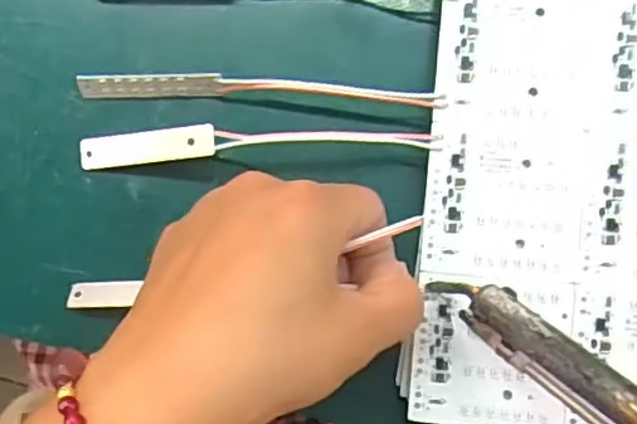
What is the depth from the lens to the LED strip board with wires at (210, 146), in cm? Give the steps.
Opposite edges: (79, 159), (437, 137)
Physical span across the view ~ 14.2 cm
Span in the image = sqrt((437 - 79)**2 + (159 - 137)**2) = 359 px
Focal length ~ 720 px
Distance from the camera = focal length * physical span / span in the image = 720 * 14.2 / 359 = 28.5 cm
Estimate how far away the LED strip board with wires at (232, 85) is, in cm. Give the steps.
Opposite edges: (75, 82), (438, 94)
Physical span across the view ~ 14.4 cm
Span in the image = sqrt((438 - 75)**2 + (94 - 82)**2) = 363 px
Distance from the camera = focal length * physical span / span in the image = 720 * 14.4 / 363 = 28.6 cm
